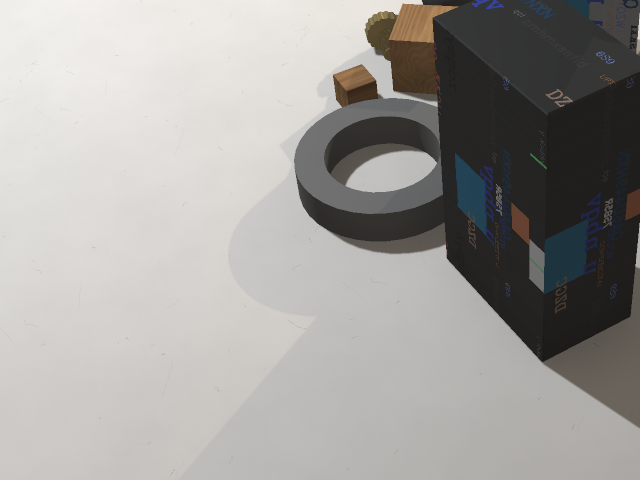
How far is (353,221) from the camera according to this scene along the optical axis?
741 mm

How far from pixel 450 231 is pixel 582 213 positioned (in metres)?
0.121

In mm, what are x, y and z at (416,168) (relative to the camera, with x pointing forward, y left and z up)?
(794, -65, 48)

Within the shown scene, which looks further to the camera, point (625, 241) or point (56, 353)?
point (56, 353)

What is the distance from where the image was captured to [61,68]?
0.927 meters

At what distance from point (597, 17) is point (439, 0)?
0.217m

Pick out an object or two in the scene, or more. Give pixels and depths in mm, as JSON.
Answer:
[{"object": "block", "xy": [354, 86], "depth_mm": 828}, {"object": "bolt", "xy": [380, 31], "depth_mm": 880}]

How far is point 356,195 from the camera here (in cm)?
74.5

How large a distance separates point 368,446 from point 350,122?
249 mm

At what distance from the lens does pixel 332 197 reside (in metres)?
0.747

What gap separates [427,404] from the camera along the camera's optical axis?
653mm

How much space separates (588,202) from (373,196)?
17.9 cm

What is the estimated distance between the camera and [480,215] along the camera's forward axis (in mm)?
656

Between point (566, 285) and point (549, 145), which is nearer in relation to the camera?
point (549, 145)

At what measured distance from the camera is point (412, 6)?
851 mm

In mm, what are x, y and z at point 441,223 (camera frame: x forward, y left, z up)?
(752, -77, 10)

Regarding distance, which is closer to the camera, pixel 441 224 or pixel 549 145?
pixel 549 145

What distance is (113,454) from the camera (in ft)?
2.143
